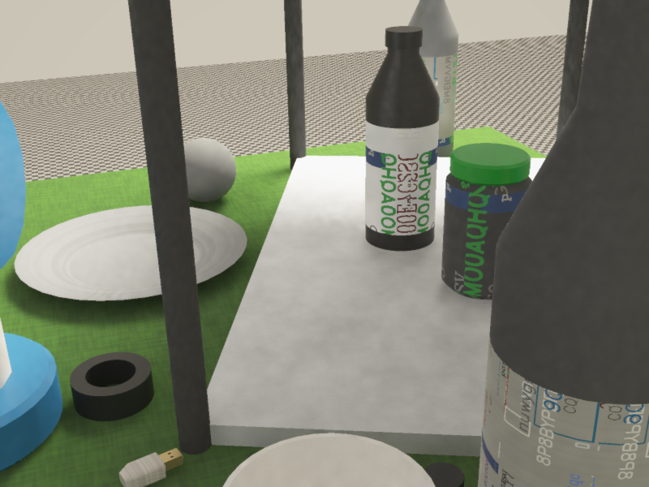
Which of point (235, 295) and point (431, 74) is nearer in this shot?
point (235, 295)

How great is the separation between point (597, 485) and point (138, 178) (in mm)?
730

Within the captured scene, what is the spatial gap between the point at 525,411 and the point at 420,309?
0.319 m

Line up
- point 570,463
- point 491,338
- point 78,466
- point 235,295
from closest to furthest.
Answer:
point 570,463, point 491,338, point 78,466, point 235,295

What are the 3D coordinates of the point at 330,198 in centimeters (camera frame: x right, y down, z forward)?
(0.6, -4.5, 80.9)

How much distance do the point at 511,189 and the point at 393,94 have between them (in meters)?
0.132

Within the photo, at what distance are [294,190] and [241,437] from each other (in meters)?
0.395

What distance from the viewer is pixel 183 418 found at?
463 mm

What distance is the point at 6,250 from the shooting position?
1.474 feet

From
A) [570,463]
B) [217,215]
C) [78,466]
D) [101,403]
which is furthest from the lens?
[217,215]

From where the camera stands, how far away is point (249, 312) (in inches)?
23.52

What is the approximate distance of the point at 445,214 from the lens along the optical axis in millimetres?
604

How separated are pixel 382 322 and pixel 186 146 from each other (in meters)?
0.337

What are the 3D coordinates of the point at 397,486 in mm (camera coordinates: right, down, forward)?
(38, 125, 413)

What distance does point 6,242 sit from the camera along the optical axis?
1.475 feet

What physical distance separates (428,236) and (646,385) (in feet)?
1.456

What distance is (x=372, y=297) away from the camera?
0.616 metres

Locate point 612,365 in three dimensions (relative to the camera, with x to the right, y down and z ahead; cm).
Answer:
(9.1, 3.9, 25.4)

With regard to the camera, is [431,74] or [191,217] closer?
[191,217]

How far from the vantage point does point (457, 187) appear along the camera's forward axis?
58.1 cm

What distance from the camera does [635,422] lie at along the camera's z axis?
262 millimetres

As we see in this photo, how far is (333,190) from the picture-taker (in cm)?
83.1
